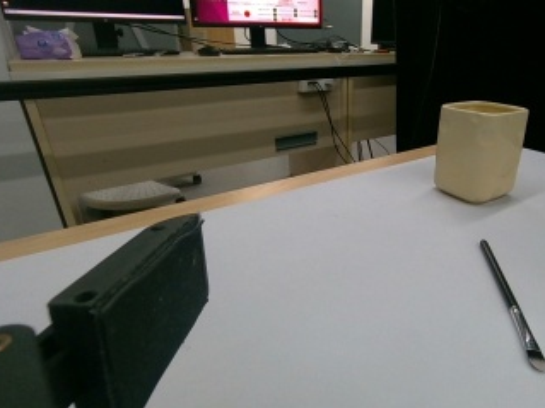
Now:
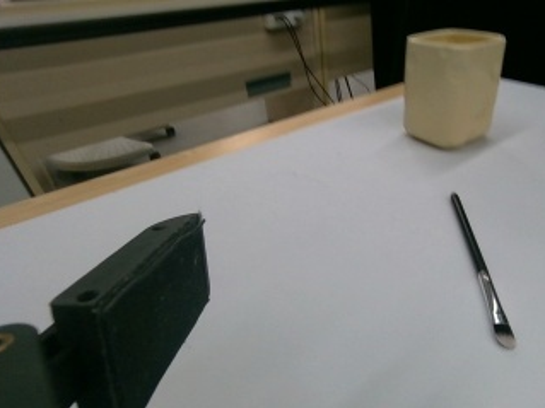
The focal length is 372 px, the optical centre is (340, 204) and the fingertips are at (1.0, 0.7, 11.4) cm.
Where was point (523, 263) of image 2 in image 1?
out of view
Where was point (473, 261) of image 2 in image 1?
[504, 297]
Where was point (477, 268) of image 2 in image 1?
[508, 304]
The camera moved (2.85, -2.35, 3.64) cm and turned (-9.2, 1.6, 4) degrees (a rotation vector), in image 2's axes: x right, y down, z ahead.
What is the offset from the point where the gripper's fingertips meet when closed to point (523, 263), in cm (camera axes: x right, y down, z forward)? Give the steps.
In image 1: out of view, so can't triangulate
Depth ~ 25.6 cm
Right of the camera = (x - centre x) * depth / focal length = (523 - 340) * 25.6 / 372 = 12.6 cm
Down from the camera = (y - centre y) * depth / focal length = (263 - 204) * 25.6 / 372 = 4.1 cm
Offset = (right, down, depth) - fingertips = (12.6, 4.1, 25.6) - (1.0, 0.7, 11.4) = (11.6, 3.4, 14.2) cm
Would closing now pinch that exact spot? no
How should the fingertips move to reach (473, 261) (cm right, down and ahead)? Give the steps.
In image 1: (504, 297)
Lens distortion: small
With the camera's turn undone = (504, 297) rotated by (9.2, -1.6, -4) degrees = (492, 224)
Disparity in y = 224 - 261 = -37 px
Pixels from centre = 224 - 204 = 20 px
Depth = (focal length * move down - pixels from centre * move ahead) / disparity = (372 * (-2.35) - 20 * 3.64) / (-37) = (-874.2 - 72.8) / (-37) = -947 / (-37) = 25.6 cm
Right of the camera = (x - centre x) * depth / focal length = (473 - 340) * 25.6 / 372 = 9.2 cm
Down from the camera = (y - centre y) * depth / focal length = (261 - 204) * 25.6 / 372 = 3.9 cm
Offset = (right, down, depth) - fingertips = (9.2, 3.9, 25.6) - (1.0, 0.7, 11.4) = (8.2, 3.2, 14.2) cm
Would closing now pinch that exact spot? no
